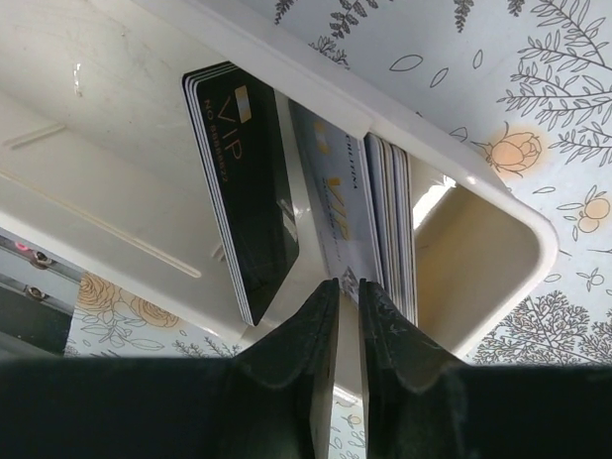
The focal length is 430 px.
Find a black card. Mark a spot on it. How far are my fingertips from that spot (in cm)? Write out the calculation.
Where the fingertips would meet: at (350, 291), depth: about 14.9 cm
Black card: at (230, 99), depth: about 12.7 cm
Ahead = object depth - fingertip depth = 12.7 - 14.9 = -2.2 cm
Right of the fingertips: about -3.6 cm
Down from the fingertips: about -6.0 cm
Straight-line distance = sqrt(ahead^2 + right^2 + down^2) = sqrt((-2.2)^2 + (-3.6)^2 + (-6.0)^2) = 7.3 cm
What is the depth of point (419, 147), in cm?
11.3
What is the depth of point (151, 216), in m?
0.165
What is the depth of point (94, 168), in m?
0.169
